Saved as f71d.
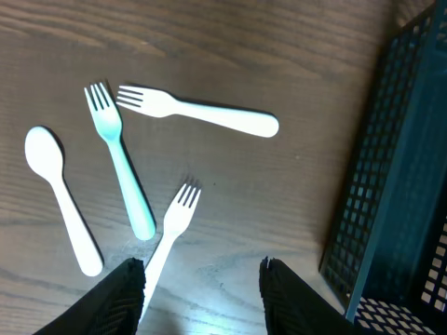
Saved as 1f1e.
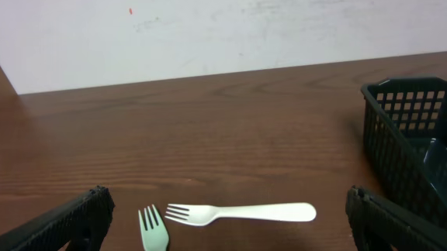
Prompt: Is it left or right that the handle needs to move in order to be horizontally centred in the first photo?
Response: Right.

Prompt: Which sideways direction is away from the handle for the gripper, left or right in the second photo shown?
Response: Left.

